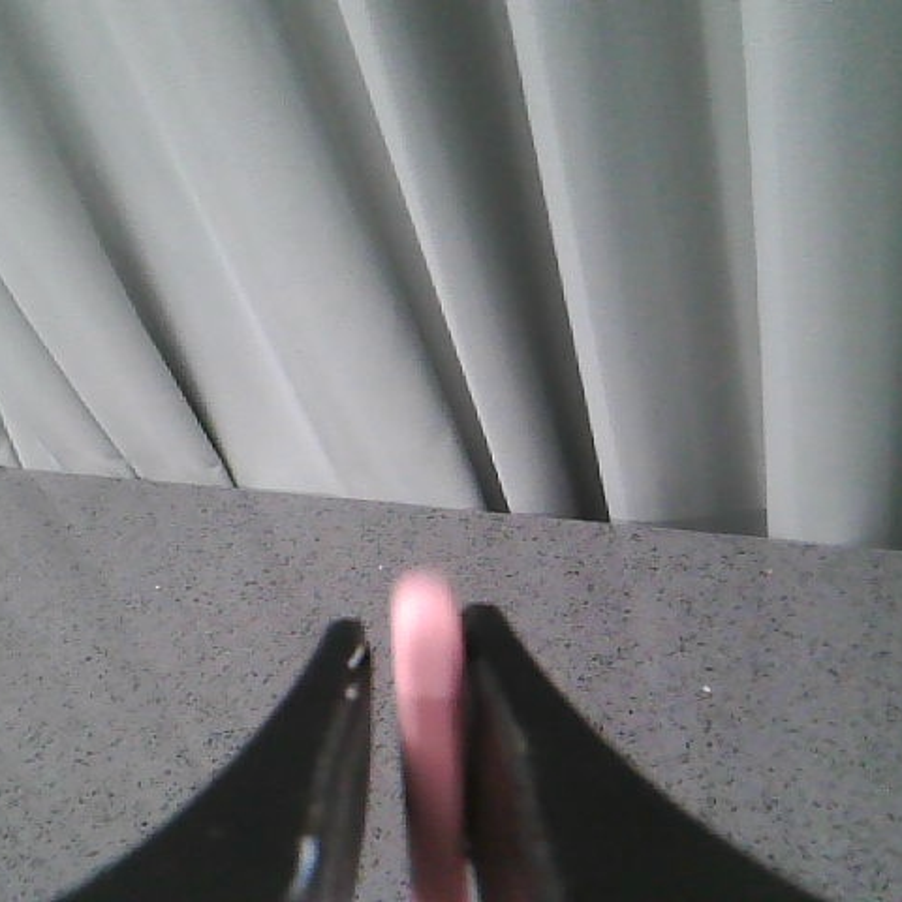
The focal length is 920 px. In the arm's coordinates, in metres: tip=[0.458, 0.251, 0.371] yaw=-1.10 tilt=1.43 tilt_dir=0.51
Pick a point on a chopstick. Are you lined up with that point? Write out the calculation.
Chopstick: pixel (427, 733)
Spot straight below the gripper: below the image
Gap right in the image ~ 0.002 m
Gap up in the image ~ -0.018 m (measured parallel to the ground, though from here the point appears above the landing spot)
Image right, in the arm's axes = (cos(yaw), sin(yaw)) = (cos(-1.10), sin(-1.10)) = (0.454, -0.891)
Image up, in the arm's axes = (-sin(yaw), cos(yaw)) = (0.891, 0.454)
Move = gap right * image right + gap up * image up = 0.002 * (0.454, -0.891) + (-0.018) * (0.891, 0.454) = (-0.015, -0.010) m
New position = tip + move = (0.458, 0.251) + (-0.015, -0.010) = (0.443, 0.241) m
Distance to move = sqrt((-0.015)**2 + (-0.010)**2) = 0.018 m
Lined up (within 0.02 m)? 0.018 < 0.02, so yes
